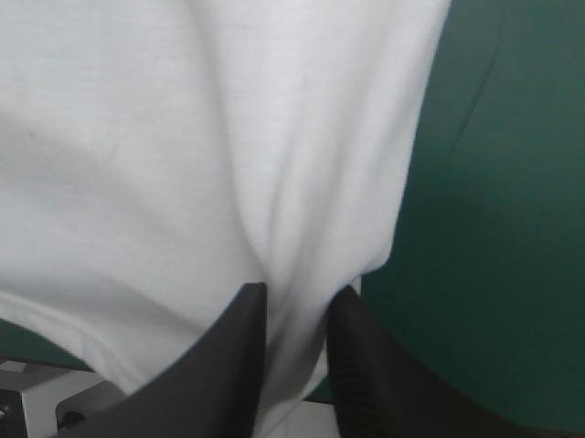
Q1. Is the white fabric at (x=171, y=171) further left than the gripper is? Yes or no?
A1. yes

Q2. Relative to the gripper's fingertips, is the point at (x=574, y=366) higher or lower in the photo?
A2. lower

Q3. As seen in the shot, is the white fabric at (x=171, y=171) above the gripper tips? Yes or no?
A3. yes

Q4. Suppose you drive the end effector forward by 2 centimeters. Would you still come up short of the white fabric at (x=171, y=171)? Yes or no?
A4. yes

